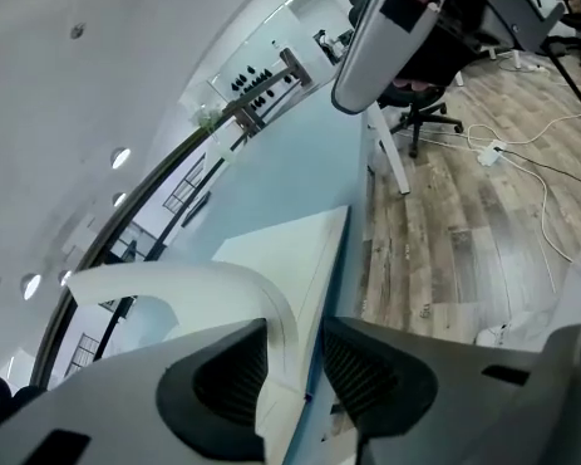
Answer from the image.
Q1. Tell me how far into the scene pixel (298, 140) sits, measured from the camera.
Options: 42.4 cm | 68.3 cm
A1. 42.4 cm

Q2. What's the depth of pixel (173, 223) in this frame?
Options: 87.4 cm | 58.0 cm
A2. 87.4 cm

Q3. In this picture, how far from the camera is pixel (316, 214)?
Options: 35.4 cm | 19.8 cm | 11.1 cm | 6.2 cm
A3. 19.8 cm

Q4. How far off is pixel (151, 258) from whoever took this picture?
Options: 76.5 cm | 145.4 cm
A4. 76.5 cm

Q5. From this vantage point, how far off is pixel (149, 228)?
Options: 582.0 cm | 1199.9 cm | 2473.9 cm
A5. 582.0 cm

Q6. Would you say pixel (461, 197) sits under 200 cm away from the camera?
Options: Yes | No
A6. Yes

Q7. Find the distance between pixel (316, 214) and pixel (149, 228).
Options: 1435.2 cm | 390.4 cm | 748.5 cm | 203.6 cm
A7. 748.5 cm

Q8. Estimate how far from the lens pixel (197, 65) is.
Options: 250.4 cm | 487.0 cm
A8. 250.4 cm

